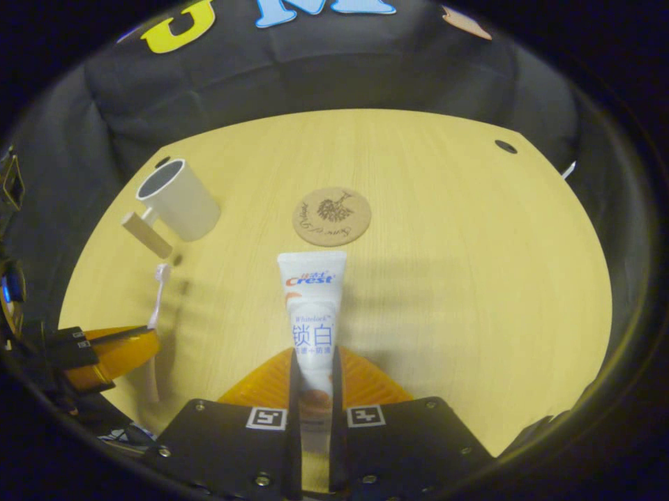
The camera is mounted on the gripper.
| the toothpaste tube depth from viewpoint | 123 millimeters |
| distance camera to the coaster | 250 millimeters |
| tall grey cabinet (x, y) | No tall grey cabinet visible |
